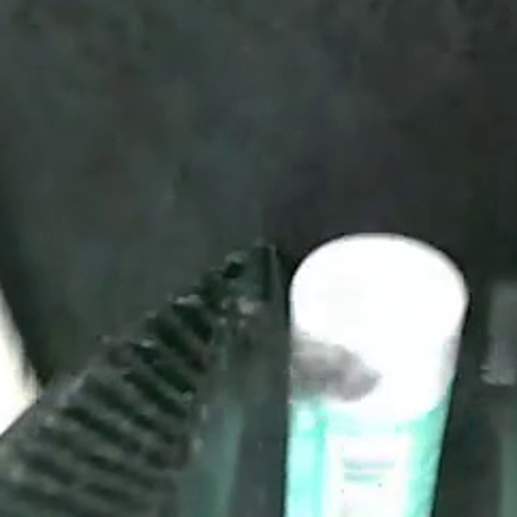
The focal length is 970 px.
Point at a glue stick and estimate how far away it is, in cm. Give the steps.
Pixel: (377, 302)
Edge pixels: (286, 453), (438, 460)
Span in the image = √((438 - 286)² + (460 - 453)²) = 152 px
True span ≈ 1.9 cm
Distance from the camera = focal length × true span / span in the image = 970 × 1.9 / 152 = 12.1 cm
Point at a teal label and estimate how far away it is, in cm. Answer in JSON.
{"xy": [357, 479], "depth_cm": 12.0}
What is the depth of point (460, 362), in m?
0.126
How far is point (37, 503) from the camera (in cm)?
8.8
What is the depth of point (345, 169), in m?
0.114
